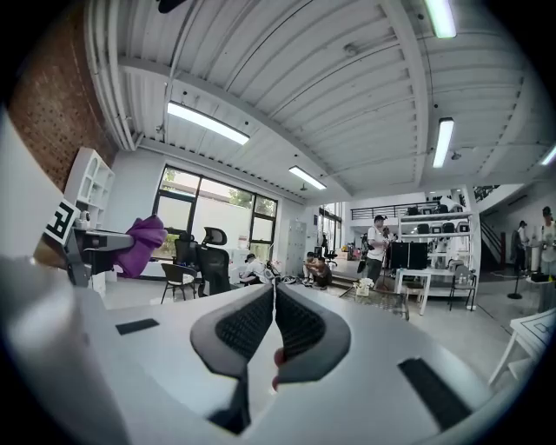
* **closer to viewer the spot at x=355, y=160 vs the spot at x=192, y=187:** spot at x=355, y=160
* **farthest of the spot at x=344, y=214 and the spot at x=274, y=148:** spot at x=344, y=214
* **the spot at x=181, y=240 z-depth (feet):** 8.1
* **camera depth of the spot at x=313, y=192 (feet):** 14.7
